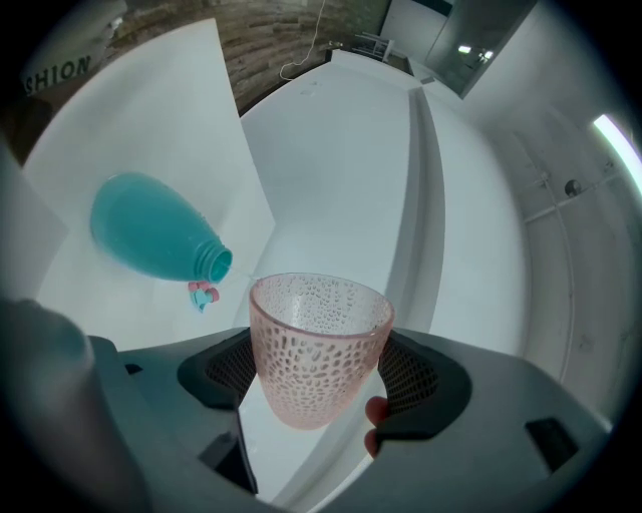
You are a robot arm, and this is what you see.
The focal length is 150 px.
The camera is separated from pixel (389, 247) by twenty-eight inches.
The camera is separated from pixel (416, 173) by thirty-four inches.
The camera is separated from pixel (254, 148) by thirty inches.
The camera is separated from pixel (330, 220) by twenty-eight inches.
The camera is separated from pixel (434, 331) by nineteen inches.
